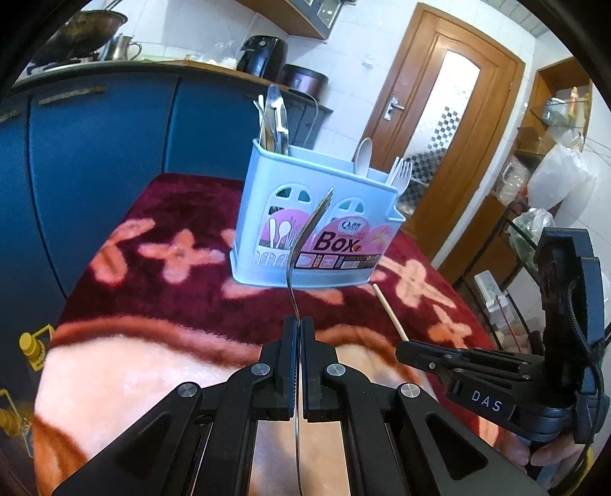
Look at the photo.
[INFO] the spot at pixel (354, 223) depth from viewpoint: 22 centimeters
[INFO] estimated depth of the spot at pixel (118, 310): 15 centimeters
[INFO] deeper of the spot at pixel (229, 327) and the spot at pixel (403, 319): The spot at pixel (403, 319)
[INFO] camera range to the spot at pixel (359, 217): 22 centimeters
